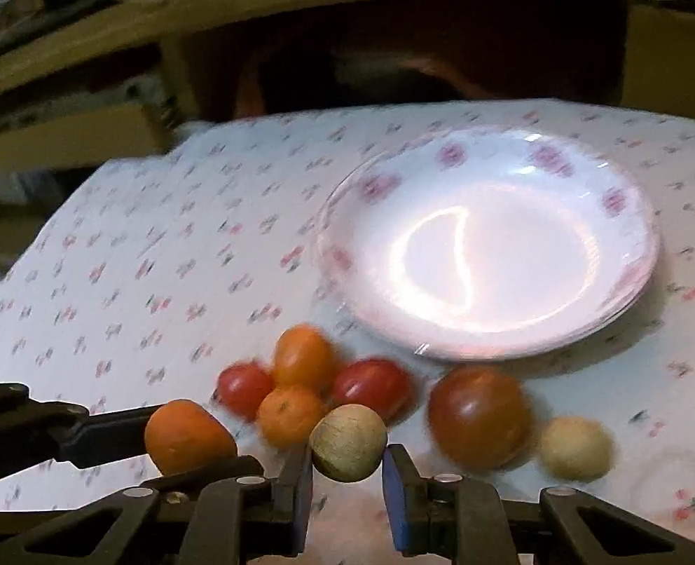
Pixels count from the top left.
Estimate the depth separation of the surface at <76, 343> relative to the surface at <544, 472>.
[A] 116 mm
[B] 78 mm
[A]
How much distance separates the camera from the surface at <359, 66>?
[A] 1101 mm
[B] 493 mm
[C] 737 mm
[B]
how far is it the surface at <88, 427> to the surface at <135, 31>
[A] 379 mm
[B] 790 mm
[A]
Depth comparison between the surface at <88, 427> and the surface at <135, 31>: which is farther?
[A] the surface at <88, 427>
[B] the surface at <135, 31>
[B]
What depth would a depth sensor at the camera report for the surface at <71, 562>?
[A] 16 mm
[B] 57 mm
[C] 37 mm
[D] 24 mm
[B]
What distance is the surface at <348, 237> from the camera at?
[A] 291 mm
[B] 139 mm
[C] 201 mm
[A]
